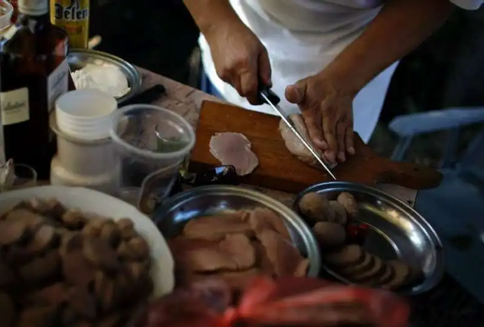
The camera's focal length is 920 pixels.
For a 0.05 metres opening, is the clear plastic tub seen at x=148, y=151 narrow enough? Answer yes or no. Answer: No
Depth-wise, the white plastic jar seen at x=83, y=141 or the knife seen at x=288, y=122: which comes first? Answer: white plastic jar
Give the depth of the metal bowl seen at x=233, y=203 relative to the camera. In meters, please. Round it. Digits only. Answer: 1.3
